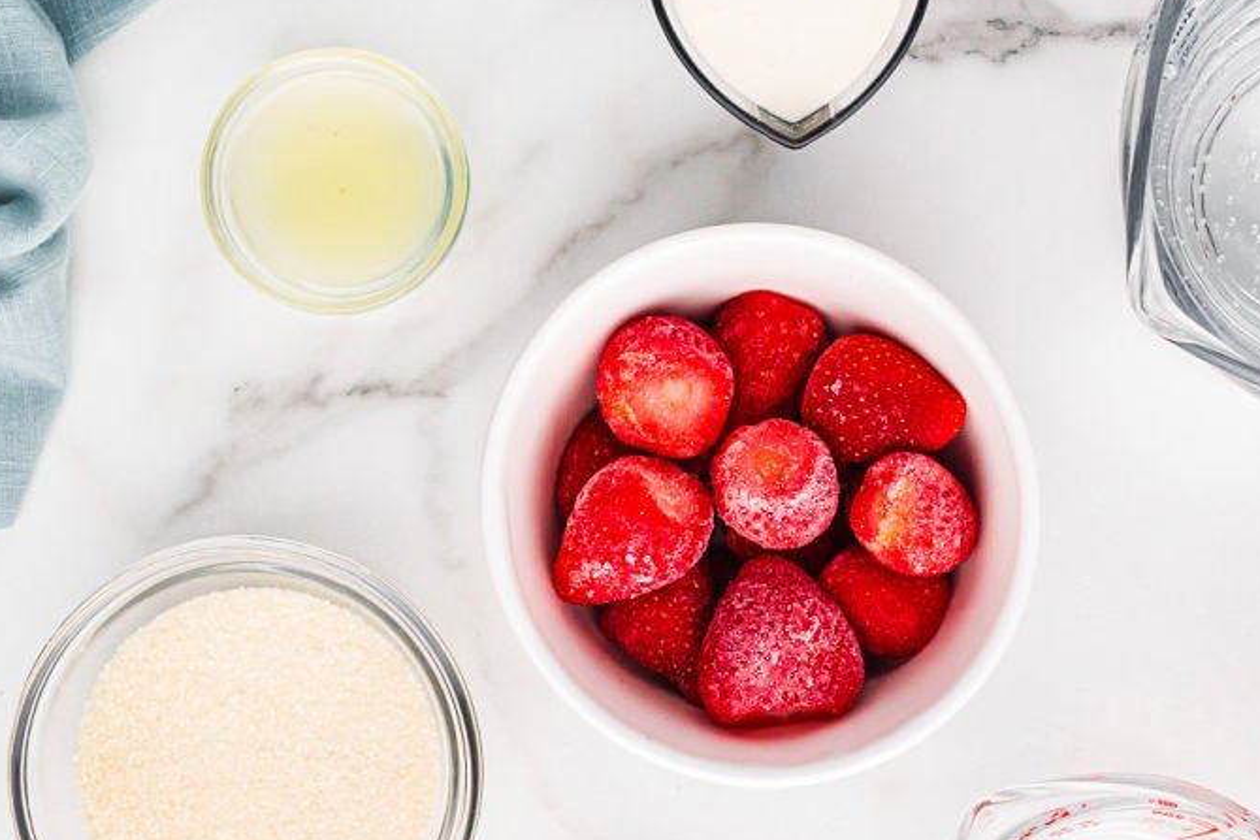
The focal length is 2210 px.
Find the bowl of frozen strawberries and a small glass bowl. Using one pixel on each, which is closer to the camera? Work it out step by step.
Bowl of frozen strawberries: pixel (758, 505), depth ≈ 50.0 cm
Small glass bowl: pixel (64, 805), depth ≈ 56.2 cm
Depths: 50.0 < 56.2
Closer: bowl of frozen strawberries
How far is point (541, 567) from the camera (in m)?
0.504
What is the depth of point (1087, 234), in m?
0.549
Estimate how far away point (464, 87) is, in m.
0.553
